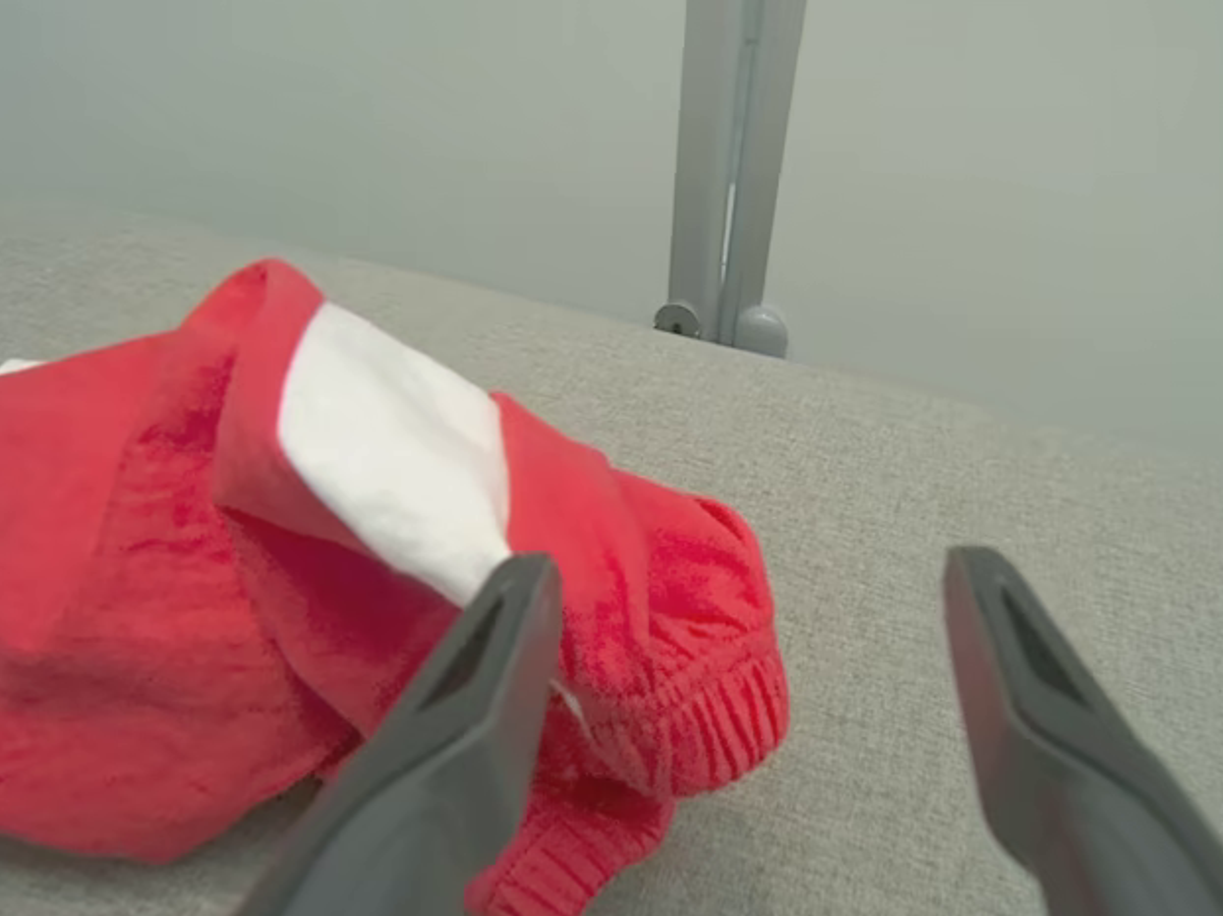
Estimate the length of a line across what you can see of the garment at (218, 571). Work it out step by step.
Physical size ≈ 11.2 cm
Edges: (162, 860), (279, 264)
Size in the image = sqrt((279 - 162)^2 + (860 - 264)^2) = 607 px
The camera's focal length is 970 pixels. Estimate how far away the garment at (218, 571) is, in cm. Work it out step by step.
Depth = focal length * physical size / size in the image = 970 * 11.2 / 607 = 17.9 cm
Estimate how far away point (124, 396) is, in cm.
20.7
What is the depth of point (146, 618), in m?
0.170
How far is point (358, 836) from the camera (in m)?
0.071
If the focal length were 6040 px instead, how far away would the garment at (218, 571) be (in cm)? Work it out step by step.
Depth = focal length * physical size / size in the image = 6040 * 11.2 / 607 = 111.4 cm
